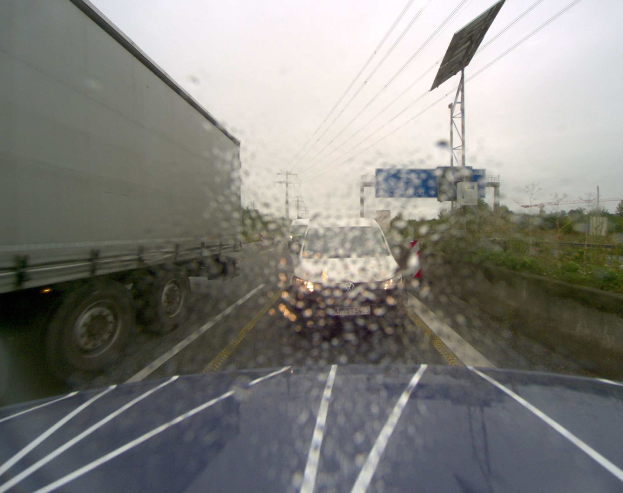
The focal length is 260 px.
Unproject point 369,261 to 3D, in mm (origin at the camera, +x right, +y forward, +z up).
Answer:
(1037, 4554, -250)

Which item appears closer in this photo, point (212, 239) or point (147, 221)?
point (147, 221)

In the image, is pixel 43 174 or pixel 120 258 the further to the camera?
pixel 120 258

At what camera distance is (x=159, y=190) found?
4097mm

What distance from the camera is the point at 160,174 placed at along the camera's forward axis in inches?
161

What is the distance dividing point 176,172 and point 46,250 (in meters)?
2.25

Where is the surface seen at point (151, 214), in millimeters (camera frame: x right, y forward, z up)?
(-2195, 3898, 456)

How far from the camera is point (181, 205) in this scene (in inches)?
180

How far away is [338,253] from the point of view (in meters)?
6.00

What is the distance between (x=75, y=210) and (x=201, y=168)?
8.61 ft

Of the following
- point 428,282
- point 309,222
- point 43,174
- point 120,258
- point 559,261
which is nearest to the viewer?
point 43,174

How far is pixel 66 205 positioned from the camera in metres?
2.76

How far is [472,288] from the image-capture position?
4.96 meters

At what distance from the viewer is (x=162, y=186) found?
4100 millimetres

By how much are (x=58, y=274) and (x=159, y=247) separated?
141 cm

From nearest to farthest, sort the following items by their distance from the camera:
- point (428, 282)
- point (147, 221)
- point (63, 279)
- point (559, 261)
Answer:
point (63, 279) → point (147, 221) → point (559, 261) → point (428, 282)

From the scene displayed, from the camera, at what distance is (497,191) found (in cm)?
3636

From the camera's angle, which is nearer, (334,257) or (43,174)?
(43,174)

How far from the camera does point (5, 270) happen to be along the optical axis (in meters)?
2.30

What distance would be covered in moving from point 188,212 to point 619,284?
679 centimetres

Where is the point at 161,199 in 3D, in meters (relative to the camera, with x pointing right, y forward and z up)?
(-2.17, 4.10, 0.70)

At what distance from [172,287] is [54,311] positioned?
1.71 metres

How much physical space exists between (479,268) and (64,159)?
599cm
